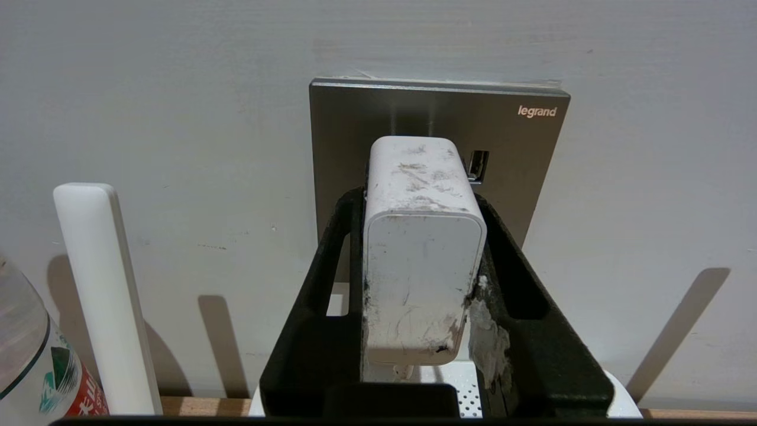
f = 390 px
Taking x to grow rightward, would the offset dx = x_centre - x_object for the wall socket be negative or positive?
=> negative
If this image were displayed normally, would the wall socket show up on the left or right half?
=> right
